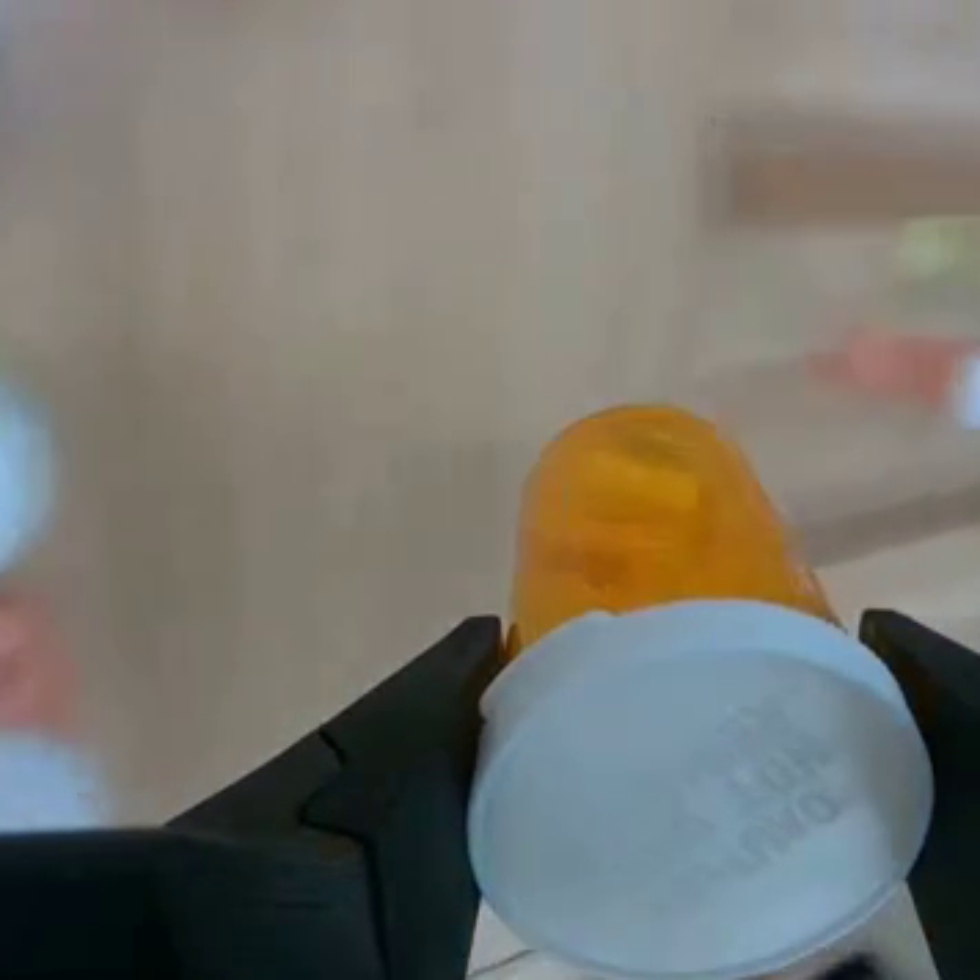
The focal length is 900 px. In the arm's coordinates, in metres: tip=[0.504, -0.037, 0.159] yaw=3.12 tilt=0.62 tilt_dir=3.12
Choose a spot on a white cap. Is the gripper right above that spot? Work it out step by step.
White cap: at (703, 810)
Going straight down, the gripper lands at: (350, 456)
Error right in the picture ≈ -0.017 m (measured parallel to the ground, though from here the point appears right of the landing spot)
Error up in the picture ≈ 0.002 m
Picture right, in the arm's axes = (cos(yaw), sin(yaw)) = (cos(3.12), sin(3.12)) = (-1.000, 0.022)
Picture up, in the arm's axes = (-sin(yaw), cos(yaw)) = (-0.022, -1.000)
Move = error right × picture right + error up × picture up = -0.017 × (-1.000, 0.022) + 0.002 × (-0.022, -1.000) = (0.017, -0.002) m
Goal = tip + move = (0.504, -0.037) + (0.017, -0.002) = (0.521, -0.039) m
Distance to move = √(0.017² + (-0.002)²) = 0.017 m
Lined up (within 0.02 m)? 0.017 < 0.02, so yes
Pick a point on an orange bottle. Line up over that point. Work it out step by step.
Orange bottle: at (653, 532)
Going straight down, the gripper lands at: (350, 456)
Error right in the picture ≈ -0.004 m
Error up in the picture ≈ 0.019 m (measured parallel to the ground, though from here the point appears below the landing spot)
Picture right, in the arm's axes = (cos(yaw), sin(yaw)) = (cos(3.12), sin(3.12)) = (-1.000, 0.022)
Picture up, in the arm's axes = (-sin(yaw), cos(yaw)) = (-0.022, -1.000)
Move = error right × picture right + error up × picture up = -0.004 × (-1.000, 0.022) + 0.019 × (-0.022, -1.000) = (0.004, -0.019) m
Goal = tip + move = (0.504, -0.037) + (0.004, -0.019) = (0.508, -0.056) m
Distance to move = √(0.004² + (-0.019)²) = 0.019 m
Lined up before the move (within 0.02 m)? 0.019 < 0.02, so yes
